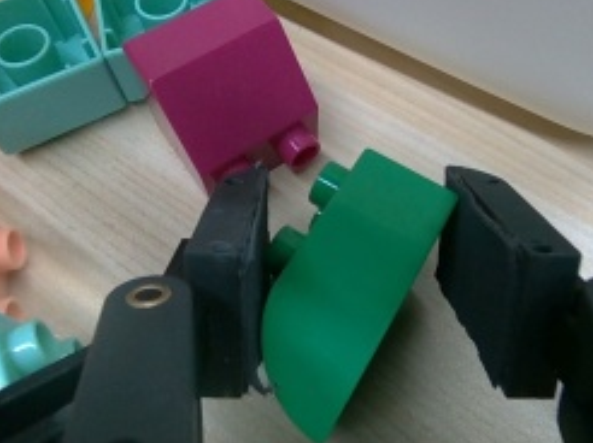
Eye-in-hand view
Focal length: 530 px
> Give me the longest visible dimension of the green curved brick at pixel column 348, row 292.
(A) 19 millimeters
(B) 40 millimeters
B
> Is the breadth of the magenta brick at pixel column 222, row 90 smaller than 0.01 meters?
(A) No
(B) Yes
A
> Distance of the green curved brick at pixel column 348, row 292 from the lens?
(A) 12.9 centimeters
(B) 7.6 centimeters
B
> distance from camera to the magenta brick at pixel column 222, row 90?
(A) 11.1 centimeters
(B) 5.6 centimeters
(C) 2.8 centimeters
A
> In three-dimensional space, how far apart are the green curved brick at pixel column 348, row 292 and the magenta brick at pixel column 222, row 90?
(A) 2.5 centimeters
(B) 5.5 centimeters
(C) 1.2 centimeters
B
